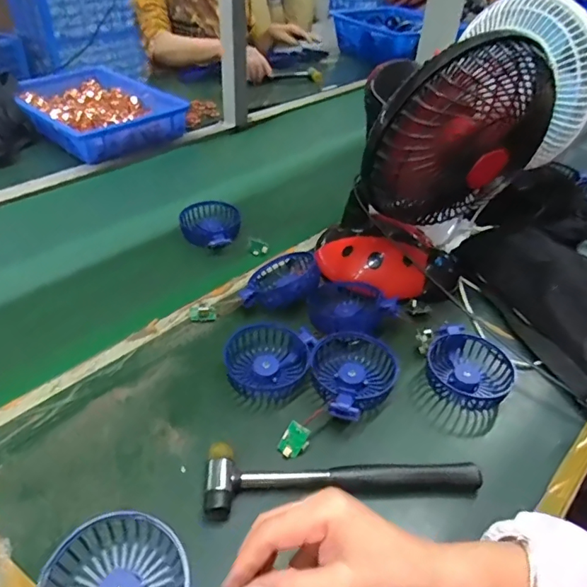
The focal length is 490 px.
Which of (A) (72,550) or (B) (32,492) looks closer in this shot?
(A) (72,550)

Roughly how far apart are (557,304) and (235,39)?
2.308 feet

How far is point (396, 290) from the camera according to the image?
621 mm

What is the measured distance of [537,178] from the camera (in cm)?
72.6

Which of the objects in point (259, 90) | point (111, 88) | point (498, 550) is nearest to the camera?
point (498, 550)

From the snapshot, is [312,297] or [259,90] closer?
[312,297]

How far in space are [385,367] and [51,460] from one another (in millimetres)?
336

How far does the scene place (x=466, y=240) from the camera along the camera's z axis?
2.293ft

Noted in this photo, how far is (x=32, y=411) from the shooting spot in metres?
0.476

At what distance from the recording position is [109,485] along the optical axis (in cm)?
43.3

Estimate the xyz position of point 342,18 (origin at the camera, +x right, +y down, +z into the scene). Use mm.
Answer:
(134, -750, 1339)

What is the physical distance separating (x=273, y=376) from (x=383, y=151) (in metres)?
0.253

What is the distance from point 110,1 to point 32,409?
101.06 inches

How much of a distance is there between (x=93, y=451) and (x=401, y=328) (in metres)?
0.350

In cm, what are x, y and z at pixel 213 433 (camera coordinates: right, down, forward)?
(-8.2, 14.3, 50.8)

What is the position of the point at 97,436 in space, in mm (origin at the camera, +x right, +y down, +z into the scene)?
(-186, 135, 469)

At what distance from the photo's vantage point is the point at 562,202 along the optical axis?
0.732 m

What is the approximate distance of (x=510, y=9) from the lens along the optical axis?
0.580 meters

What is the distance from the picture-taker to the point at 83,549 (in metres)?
0.337

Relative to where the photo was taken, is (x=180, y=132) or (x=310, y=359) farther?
(x=180, y=132)

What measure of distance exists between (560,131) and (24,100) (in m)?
0.919

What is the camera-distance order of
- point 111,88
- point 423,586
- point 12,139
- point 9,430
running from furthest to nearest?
point 111,88
point 12,139
point 9,430
point 423,586

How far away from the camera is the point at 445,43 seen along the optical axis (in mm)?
665
